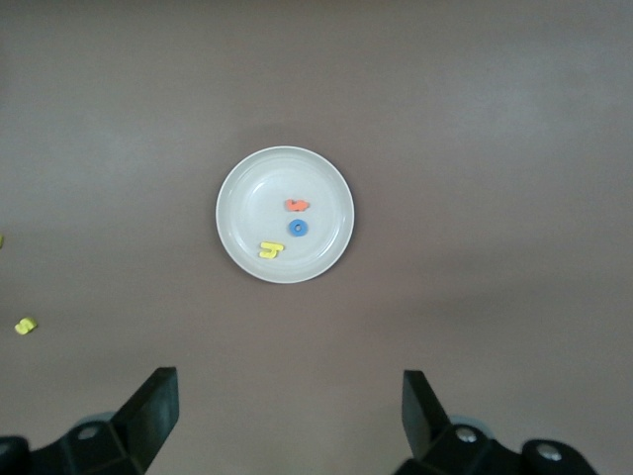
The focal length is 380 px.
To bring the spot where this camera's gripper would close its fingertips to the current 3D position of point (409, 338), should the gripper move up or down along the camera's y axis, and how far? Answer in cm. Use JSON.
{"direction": "down", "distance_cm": 10.0}

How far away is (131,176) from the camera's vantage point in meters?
0.557

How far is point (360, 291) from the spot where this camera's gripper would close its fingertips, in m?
0.440

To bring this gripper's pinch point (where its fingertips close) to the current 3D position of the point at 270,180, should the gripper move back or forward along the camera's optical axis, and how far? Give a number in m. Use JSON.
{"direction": "forward", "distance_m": 0.398}

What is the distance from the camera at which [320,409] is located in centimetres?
62.2

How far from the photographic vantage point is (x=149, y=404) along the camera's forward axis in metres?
0.124

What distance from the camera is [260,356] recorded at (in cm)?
60.4

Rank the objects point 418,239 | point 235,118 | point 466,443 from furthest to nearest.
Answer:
point 418,239 → point 235,118 → point 466,443

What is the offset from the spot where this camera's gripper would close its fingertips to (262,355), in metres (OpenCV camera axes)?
(-0.078, 0.125, 0.440)

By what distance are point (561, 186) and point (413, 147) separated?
0.241 metres

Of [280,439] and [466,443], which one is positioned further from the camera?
[280,439]

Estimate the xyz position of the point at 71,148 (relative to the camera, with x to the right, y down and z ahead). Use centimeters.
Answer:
(-35.7, -13.0, 54.8)

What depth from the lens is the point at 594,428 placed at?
648 millimetres

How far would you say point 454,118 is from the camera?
56.7cm

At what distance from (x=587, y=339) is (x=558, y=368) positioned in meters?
0.067

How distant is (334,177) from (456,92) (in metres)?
0.221

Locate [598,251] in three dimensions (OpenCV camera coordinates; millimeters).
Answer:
(447, 20, 606)

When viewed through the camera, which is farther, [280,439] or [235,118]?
[280,439]

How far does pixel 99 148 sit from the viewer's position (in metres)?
0.549

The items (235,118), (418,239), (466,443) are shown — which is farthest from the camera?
(418,239)

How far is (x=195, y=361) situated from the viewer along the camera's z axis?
0.601 meters

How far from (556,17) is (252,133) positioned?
1.558 feet

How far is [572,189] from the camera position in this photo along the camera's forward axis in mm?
590

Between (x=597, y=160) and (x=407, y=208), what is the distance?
1.002ft

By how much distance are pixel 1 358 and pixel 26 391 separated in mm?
63

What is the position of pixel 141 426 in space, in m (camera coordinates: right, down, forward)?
(-0.056, 0.059, 0.119)

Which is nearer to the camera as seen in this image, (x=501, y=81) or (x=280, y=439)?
(x=501, y=81)
